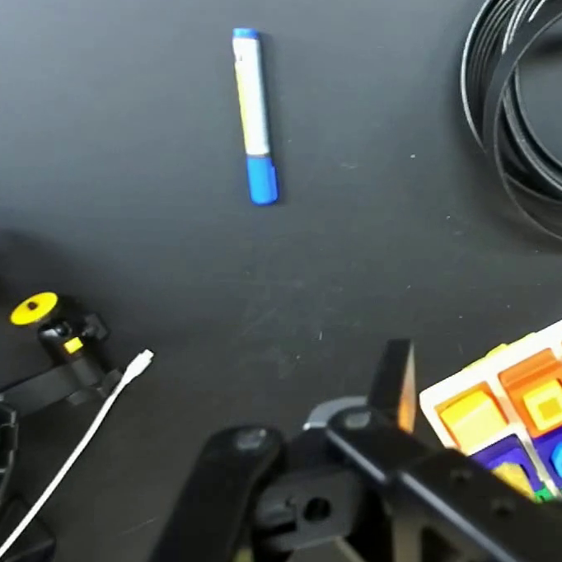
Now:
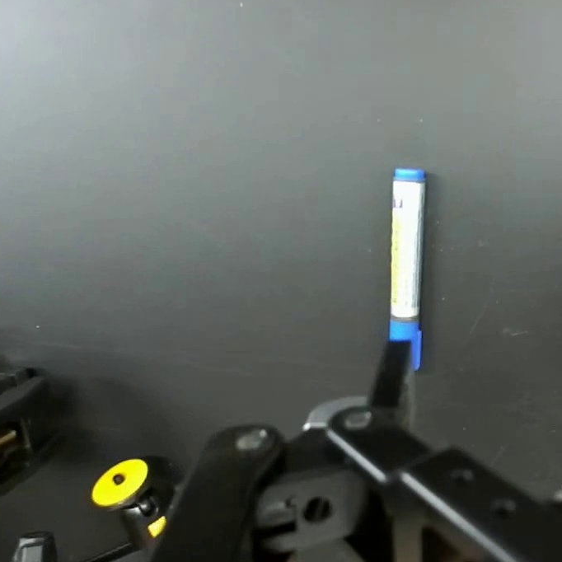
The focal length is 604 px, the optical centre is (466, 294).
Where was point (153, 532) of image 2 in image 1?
[69, 350]
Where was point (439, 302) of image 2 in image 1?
[286, 143]
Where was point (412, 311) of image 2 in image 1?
[264, 149]
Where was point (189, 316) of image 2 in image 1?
[75, 169]
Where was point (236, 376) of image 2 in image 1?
[124, 218]
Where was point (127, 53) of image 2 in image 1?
out of view
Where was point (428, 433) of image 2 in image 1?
[293, 255]
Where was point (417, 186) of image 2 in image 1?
[252, 42]
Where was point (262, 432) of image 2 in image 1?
on the gripper
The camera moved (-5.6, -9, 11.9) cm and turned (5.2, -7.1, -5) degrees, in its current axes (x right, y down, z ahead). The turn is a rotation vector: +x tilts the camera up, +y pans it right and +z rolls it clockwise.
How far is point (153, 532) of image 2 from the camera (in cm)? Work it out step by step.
Same point in image 1: (69, 350)
Lens distortion: small
With the camera's turn undone = (69, 350) rotated by (-5.2, 7.1, 5) degrees = (160, 370)
Parallax in y = 370 − 532 = -162 px
Pixels from centre = 370 − 294 = 76 px
Depth = (focal length × move down − pixels from centre × move ahead) / parallax = (604 × (-9) − 76 × 11.9) / (-162) = (-5436 − 904.4) / (-162) = -6340.4 / (-162) = 39.1 cm
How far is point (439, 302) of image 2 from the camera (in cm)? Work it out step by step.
Same point in image 1: (286, 143)
Lens distortion: small
With the camera's turn undone = (286, 143) rotated by (-5.2, 7.1, 5) degrees = (378, 192)
Parallax in y = 192 − 302 = -110 px
Pixels from centre = 192 − 294 = -102 px
Depth = (focal length × move down − pixels from centre × move ahead) / parallax = (604 × (-9) − (-102) × 11.9) / (-110) = (-5436 − (-1213.8)) / (-110) = -4222.2 / (-110) = 38.4 cm
